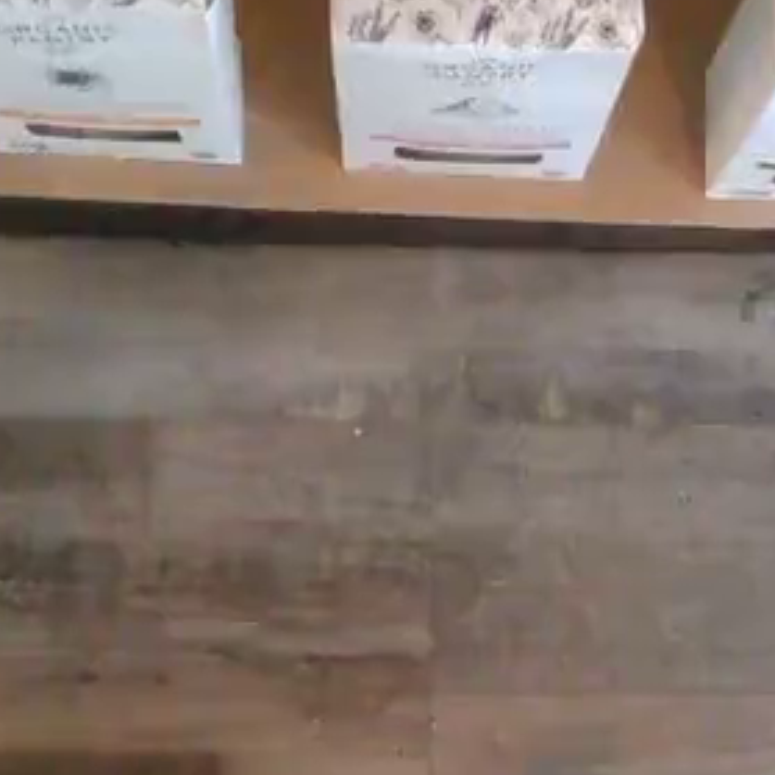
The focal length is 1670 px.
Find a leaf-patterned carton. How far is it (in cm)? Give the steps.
Location: (490, 15)
Opposite edges: (330, 26), (644, 37)
Size in the image = sqrt((644 - 330)**2 + (37 - 26)**2) = 314 px
Actual size ~ 12.1 cm
Distance from the camera = focal length * actual size / size in the image = 1670 * 12.1 / 314 = 64.4 cm
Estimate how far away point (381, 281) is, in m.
0.891
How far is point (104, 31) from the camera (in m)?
0.660
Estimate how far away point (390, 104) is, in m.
0.713
